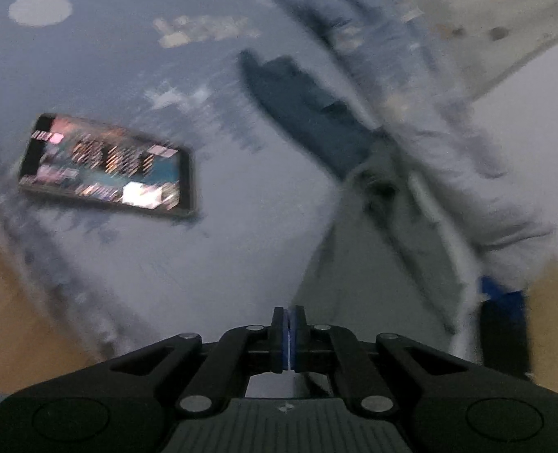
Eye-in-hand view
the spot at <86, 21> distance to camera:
23.7cm
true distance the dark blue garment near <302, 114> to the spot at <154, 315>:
31.0cm
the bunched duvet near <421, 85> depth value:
71.9cm
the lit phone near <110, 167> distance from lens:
20.5cm
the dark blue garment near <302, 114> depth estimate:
39.0cm
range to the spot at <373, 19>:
64.1cm
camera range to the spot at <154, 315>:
19.5cm
